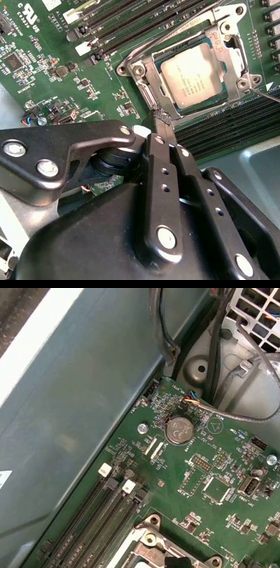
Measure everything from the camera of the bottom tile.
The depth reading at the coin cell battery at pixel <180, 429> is 0.20 meters.
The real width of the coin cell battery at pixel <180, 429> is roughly 0.02 meters.
